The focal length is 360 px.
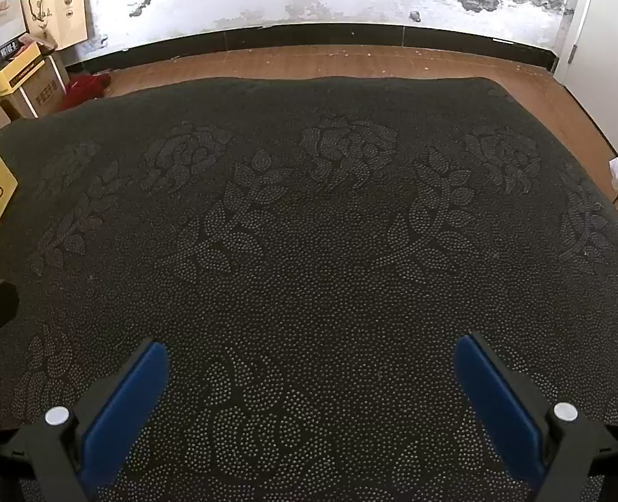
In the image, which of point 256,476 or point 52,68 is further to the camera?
point 52,68

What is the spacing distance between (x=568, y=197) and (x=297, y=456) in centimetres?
33.1

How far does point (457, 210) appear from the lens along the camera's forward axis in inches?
10.79

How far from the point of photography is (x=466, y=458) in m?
0.171

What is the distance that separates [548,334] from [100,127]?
20.29 inches

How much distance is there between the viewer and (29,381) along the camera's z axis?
201mm

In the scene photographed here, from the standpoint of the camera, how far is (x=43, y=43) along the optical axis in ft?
3.227

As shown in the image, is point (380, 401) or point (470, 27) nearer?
point (380, 401)

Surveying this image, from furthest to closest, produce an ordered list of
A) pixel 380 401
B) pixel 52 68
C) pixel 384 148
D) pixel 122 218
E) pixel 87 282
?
pixel 52 68 → pixel 384 148 → pixel 122 218 → pixel 87 282 → pixel 380 401

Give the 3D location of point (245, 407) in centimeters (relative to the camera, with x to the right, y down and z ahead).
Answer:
(-3.9, 9.6, 19.9)

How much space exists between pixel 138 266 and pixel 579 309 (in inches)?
13.86

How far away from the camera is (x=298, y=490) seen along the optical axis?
16.9 cm

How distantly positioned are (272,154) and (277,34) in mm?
1334

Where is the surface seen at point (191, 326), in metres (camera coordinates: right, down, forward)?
(-0.081, 0.052, 0.230)

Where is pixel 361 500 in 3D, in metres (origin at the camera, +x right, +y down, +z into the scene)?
(0.029, 0.143, 0.164)

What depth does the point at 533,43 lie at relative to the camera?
4.027 ft

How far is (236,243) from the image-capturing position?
266 millimetres

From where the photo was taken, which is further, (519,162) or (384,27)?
(384,27)

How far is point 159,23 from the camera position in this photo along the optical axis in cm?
125.1

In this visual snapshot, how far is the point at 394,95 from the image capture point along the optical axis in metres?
0.371

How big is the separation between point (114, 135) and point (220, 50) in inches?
51.46

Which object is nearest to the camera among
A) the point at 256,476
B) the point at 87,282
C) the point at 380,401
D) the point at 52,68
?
the point at 256,476

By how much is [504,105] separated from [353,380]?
0.374m
